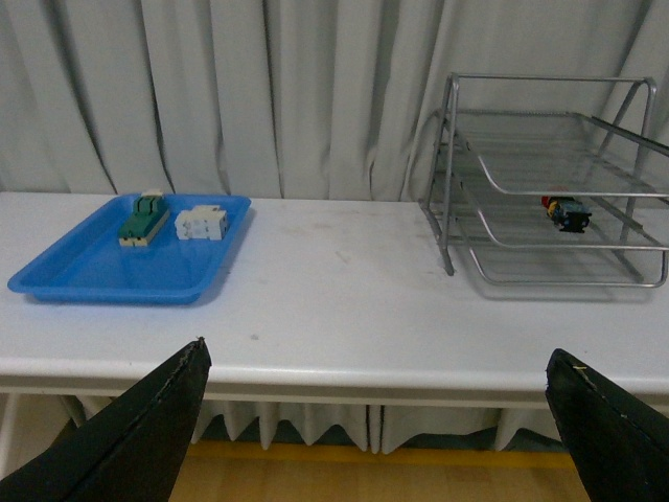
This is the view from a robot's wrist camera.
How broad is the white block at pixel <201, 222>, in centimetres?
Just about 8.4 cm.

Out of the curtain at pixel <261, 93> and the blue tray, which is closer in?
The nearer one is the blue tray.

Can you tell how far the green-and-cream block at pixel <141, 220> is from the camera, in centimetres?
It's roughly 69.1 cm from the lens.

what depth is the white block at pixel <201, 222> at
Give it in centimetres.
Somewhere near 67.8 cm.

